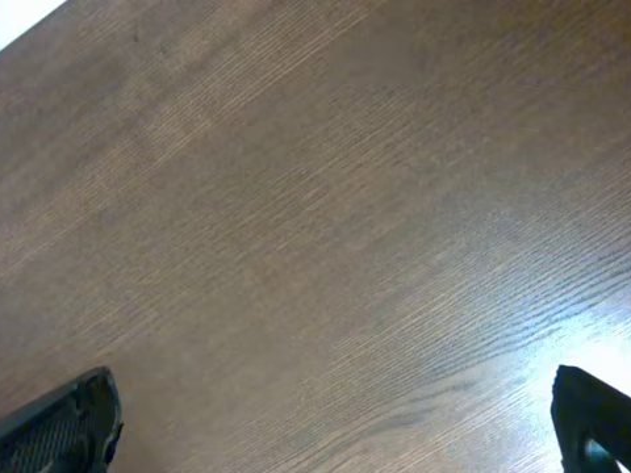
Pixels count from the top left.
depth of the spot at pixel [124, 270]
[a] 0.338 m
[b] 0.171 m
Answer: a
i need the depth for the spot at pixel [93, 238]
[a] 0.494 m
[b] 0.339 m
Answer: b
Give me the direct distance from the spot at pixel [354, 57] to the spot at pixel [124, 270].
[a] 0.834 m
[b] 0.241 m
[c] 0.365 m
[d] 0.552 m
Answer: b
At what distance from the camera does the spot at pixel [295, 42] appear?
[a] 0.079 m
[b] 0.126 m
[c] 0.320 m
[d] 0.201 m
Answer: c
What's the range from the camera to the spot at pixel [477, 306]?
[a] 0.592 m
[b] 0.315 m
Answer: b
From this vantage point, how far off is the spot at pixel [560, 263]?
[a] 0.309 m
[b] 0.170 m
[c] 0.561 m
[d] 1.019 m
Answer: a
